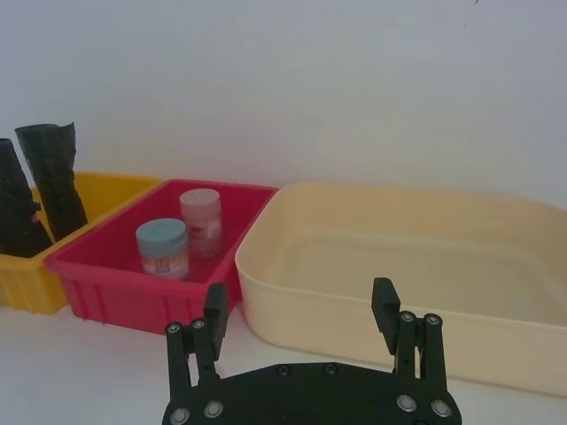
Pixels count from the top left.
**Question:** camera to the spot at 55,336 distance pls
Measure in centimeters.
**Answer:** 33.7 centimeters

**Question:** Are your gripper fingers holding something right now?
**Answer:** No, there is nothing between the gripper fingers.

**Question:** What is the distance between the camera and the spot at 260,103, in centimeters?
**Answer:** 50.2 centimeters

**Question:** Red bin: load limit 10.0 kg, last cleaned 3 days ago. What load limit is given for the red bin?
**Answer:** 10.0 kg

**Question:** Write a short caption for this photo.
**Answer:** Colourful bins in front of a gripper

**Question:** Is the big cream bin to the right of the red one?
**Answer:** Yes, it is.

**Question:** Which of the spot at 355,321 or the spot at 174,21 is the shorter distance from the camera?
**Answer:** the spot at 355,321

**Question:** How far back from the lens is the cream tub at 496,336, in centimeters?
**Answer:** 25.3 centimeters

